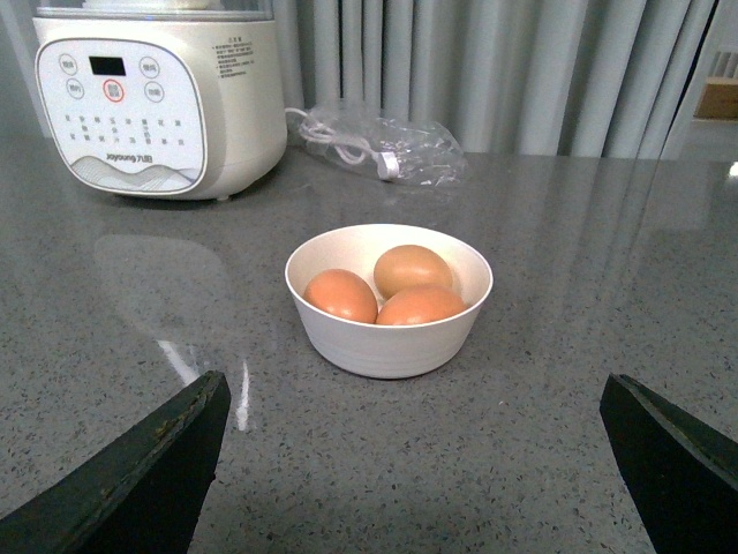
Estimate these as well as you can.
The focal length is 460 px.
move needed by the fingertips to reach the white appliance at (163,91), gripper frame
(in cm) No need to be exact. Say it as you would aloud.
Left: nineteen centimetres / up: two centimetres / forward: thirty-four centimetres
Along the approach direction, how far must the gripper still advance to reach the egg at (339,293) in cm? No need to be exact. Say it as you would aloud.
Fourteen centimetres
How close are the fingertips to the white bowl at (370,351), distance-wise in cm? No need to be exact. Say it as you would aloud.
Fourteen centimetres
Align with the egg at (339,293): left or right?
Left
